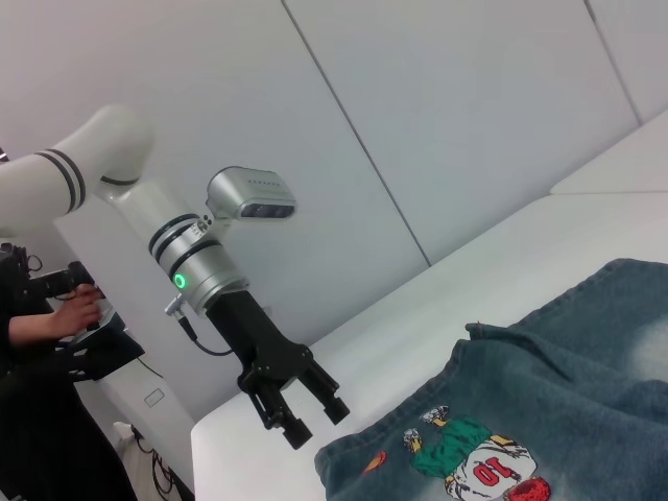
hem position in the image	346,458
